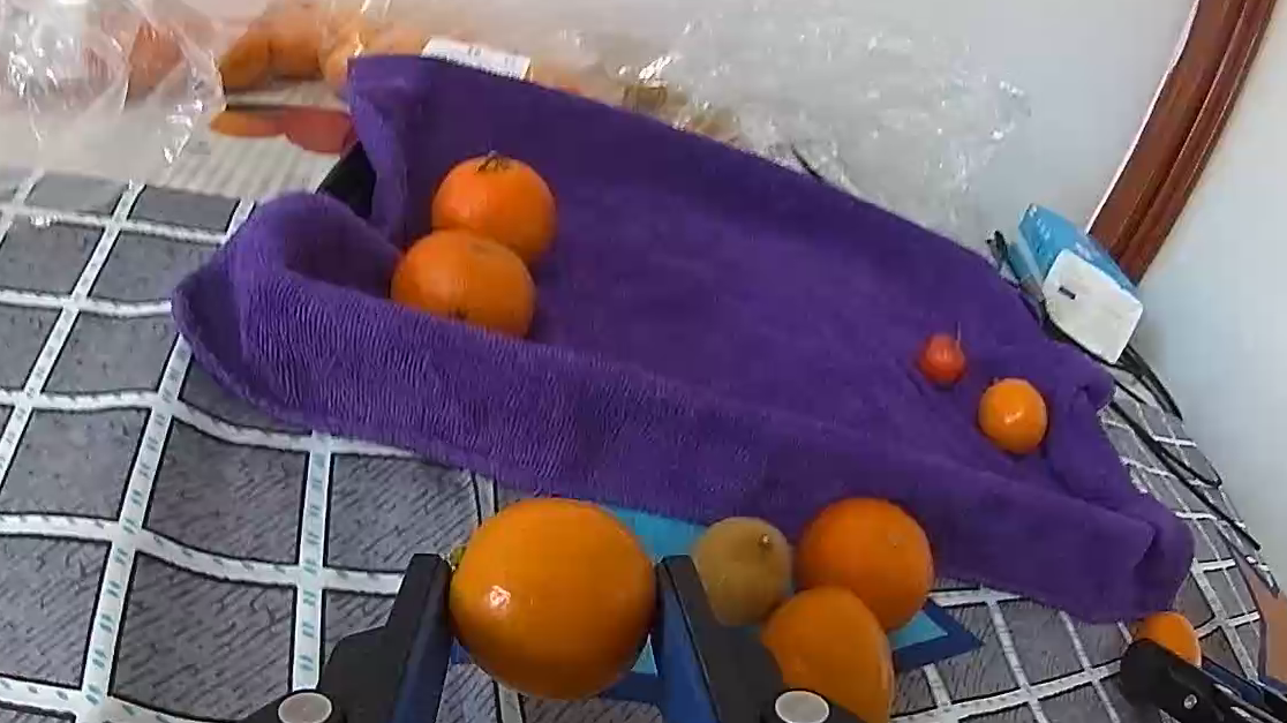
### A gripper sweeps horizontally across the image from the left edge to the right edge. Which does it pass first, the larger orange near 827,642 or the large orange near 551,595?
The large orange

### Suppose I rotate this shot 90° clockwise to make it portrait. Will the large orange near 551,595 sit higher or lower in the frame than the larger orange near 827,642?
Higher

